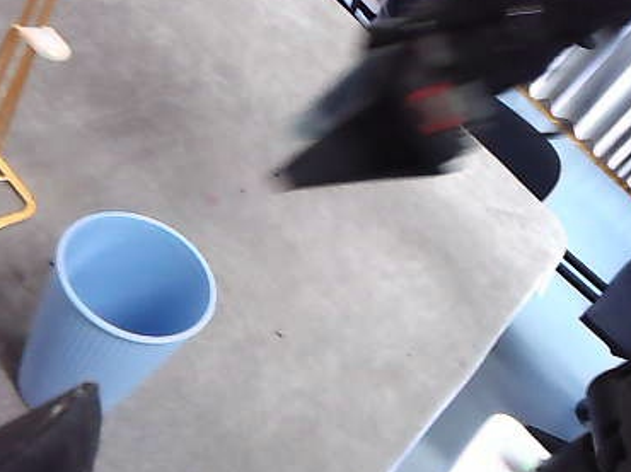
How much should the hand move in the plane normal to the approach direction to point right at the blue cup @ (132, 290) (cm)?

Left 13.1 cm, then down 10.6 cm

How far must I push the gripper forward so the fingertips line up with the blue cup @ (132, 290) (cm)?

29.0 cm

